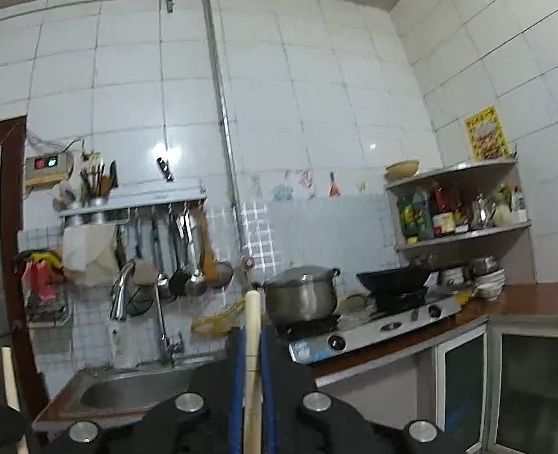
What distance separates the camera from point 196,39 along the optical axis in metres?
1.515

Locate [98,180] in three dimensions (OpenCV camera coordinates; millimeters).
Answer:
(-692, -188, 1189)

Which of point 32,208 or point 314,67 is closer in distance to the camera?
point 32,208

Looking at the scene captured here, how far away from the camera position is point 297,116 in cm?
162.4

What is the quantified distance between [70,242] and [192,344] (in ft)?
1.941

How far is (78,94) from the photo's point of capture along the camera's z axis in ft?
4.180

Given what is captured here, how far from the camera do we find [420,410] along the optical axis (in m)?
1.018

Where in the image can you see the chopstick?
[251,439]

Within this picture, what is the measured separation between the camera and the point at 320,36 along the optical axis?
1787 millimetres

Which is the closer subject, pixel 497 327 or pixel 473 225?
pixel 497 327

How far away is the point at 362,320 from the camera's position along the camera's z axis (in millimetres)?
1078

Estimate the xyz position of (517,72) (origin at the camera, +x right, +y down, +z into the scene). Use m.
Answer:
(1.218, -0.789, 1.299)

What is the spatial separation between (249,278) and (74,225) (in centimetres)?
70.9

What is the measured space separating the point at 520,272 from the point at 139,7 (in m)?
2.394

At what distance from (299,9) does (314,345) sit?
72.85 inches

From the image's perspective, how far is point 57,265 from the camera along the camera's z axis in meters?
1.005

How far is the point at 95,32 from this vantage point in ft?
4.394

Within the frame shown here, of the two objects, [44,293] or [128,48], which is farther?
[128,48]
